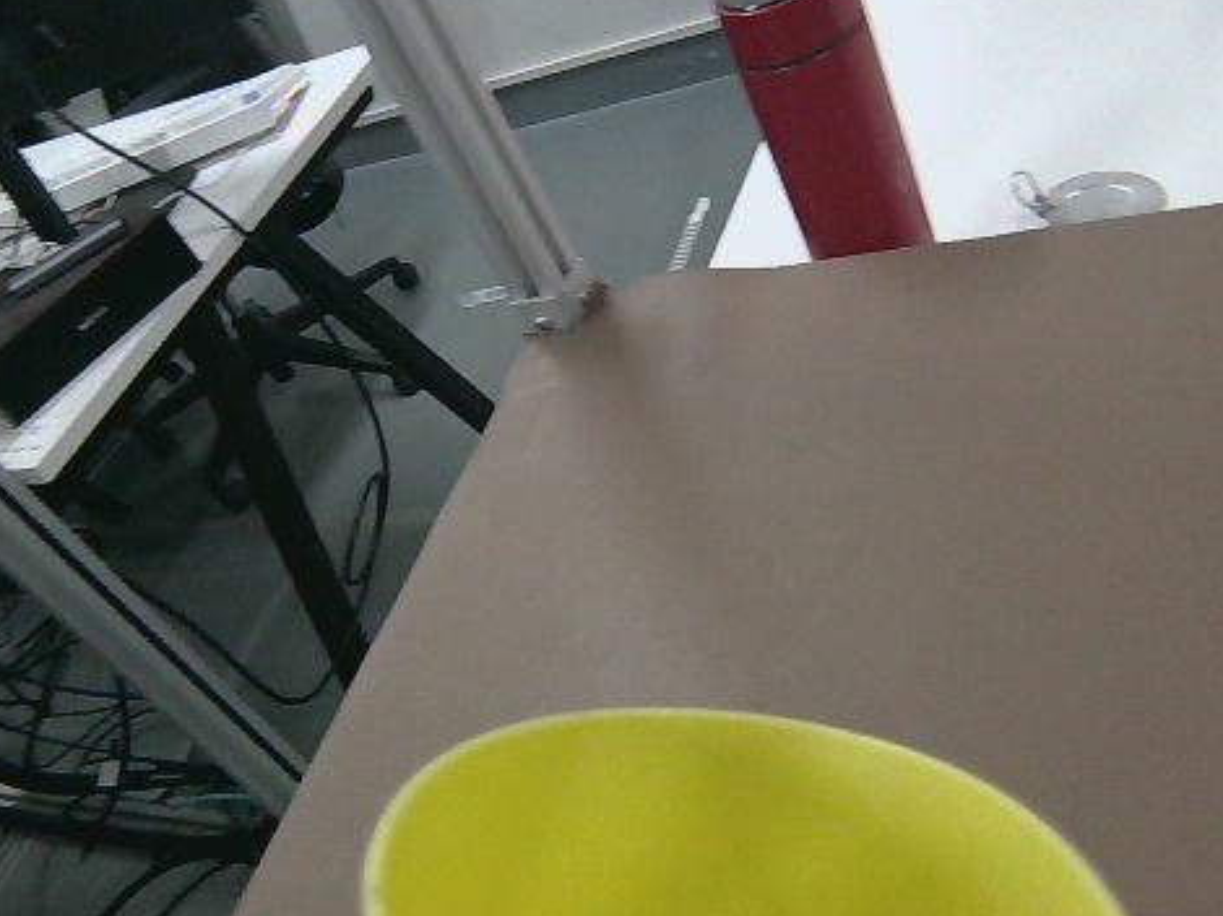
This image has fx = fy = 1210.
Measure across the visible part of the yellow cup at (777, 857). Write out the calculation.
Physical span: about 9.0 cm
Edges: (368, 857), (1078, 857)
Span in pixels = 1078 - 368 = 710 px
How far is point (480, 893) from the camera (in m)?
0.160
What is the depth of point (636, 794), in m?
0.180
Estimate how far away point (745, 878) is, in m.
0.180
